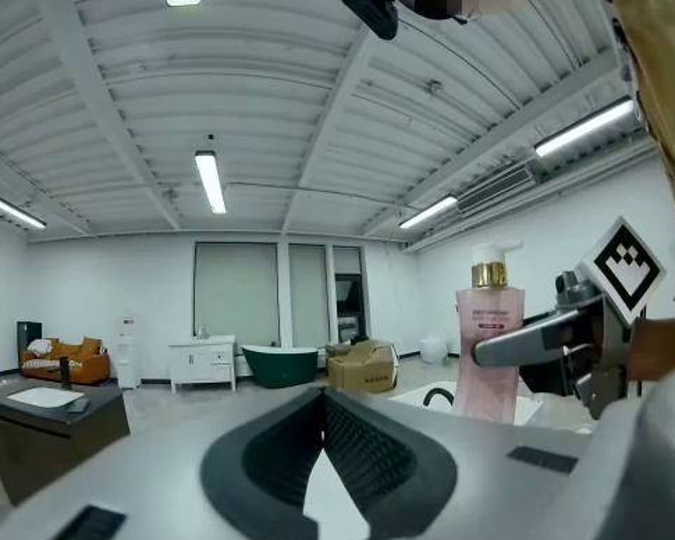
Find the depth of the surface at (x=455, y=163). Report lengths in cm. 230.6 centimeters.
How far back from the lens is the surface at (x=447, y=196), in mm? 2747 millimeters.
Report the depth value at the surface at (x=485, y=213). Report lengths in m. 3.029 meters.
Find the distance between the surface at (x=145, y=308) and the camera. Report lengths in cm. 274.5 centimeters.
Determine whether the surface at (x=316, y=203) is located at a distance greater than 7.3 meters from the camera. No.
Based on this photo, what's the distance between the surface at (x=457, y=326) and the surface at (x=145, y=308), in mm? 5911 millimeters.
